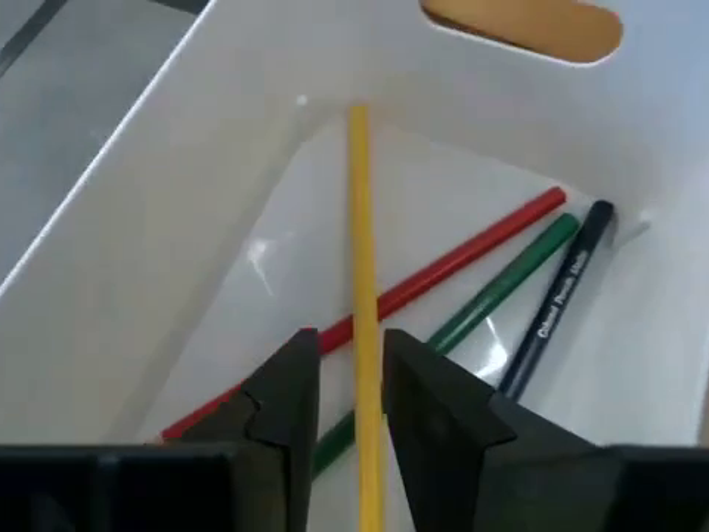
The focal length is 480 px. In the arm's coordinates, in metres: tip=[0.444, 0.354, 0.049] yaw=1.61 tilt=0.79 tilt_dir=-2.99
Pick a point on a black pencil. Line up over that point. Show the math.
Black pencil: at (566, 288)
Going straight down, the gripper lands at: (363, 390)
Gap right in the image ≈ 0.068 m
Gap up in the image ≈ 0.032 m
Image right, in the arm's axes = (cos(yaw), sin(yaw)) = (cos(1.61), sin(1.61)) = (-0.039, 0.999)
Image up, in the arm's axes = (-sin(yaw), cos(yaw)) = (-0.999, -0.039)
Move = gap right * image right + gap up * image up = 0.068 * (-0.039, 0.999) + 0.032 * (-0.999, -0.039) = (-0.035, 0.067) m
New position = tip + move = (0.444, 0.354) + (-0.035, 0.067) = (0.409, 0.421) m
Length of the move = sqrt((-0.035)^2 + 0.067^2) = 0.076 m
Already lined up (within 0.02 m)? 0.076 >= 0.02, so no
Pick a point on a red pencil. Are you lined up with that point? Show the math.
Red pencil: at (473, 253)
Going straight down, the gripper lands at: (363, 390)
Gap right in the image ≈ 0.040 m
Gap up in the image ≈ 0.045 m
Image right, in the arm's axes = (cos(yaw), sin(yaw)) = (cos(1.61), sin(1.61)) = (-0.039, 0.999)
Image up, in the arm's axes = (-sin(yaw), cos(yaw)) = (-0.999, -0.039)
Move = gap right * image right + gap up * image up = 0.040 * (-0.039, 0.999) + 0.045 * (-0.999, -0.039) = (-0.047, 0.038) m
New position = tip + move = (0.444, 0.354) + (-0.047, 0.038) = (0.397, 0.392) m
Length of the move = sqrt((-0.047)^2 + 0.038^2) = 0.060 m
Lined up (within 0.02 m)? 0.060 >= 0.02, so no
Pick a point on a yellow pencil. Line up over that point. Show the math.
Yellow pencil: at (359, 222)
Going straight down, the gripper lands at: (363, 390)
Gap right in the image ≈ 0.000 m
Gap up in the image ≈ 0.059 m
Image right, in the arm's axes = (cos(yaw), sin(yaw)) = (cos(1.61), sin(1.61)) = (-0.039, 0.999)
Image up, in the arm's axes = (-sin(yaw), cos(yaw)) = (-0.999, -0.039)
Move = gap right * image right + gap up * image up = 0.000 * (-0.039, 0.999) + 0.059 * (-0.999, -0.039) = (-0.059, -0.002) m
New position = tip + move = (0.444, 0.354) + (-0.059, -0.002) = (0.385, 0.352) m
Length of the move = sqrt((-0.059)^2 + (-0.002)^2) = 0.059 m
Already lined up (within 0.02 m)? 0.059 >= 0.02, so no
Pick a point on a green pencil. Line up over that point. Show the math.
Green pencil: at (507, 281)
Going straight down, the gripper lands at: (363, 390)
Gap right in the image ≈ 0.049 m
Gap up in the image ≈ 0.035 m
Image right, in the arm's axes = (cos(yaw), sin(yaw)) = (cos(1.61), sin(1.61)) = (-0.039, 0.999)
Image up, in the arm's axes = (-sin(yaw), cos(yaw)) = (-0.999, -0.039)
Move = gap right * image right + gap up * image up = 0.049 * (-0.039, 0.999) + 0.035 * (-0.999, -0.039) = (-0.037, 0.048) m
New position = tip + move = (0.444, 0.354) + (-0.037, 0.048) = (0.407, 0.402) m
Length of the move = sqrt((-0.037)^2 + 0.048^2) = 0.061 m
Already lined up (within 0.02 m)? 0.061 >= 0.02, so no
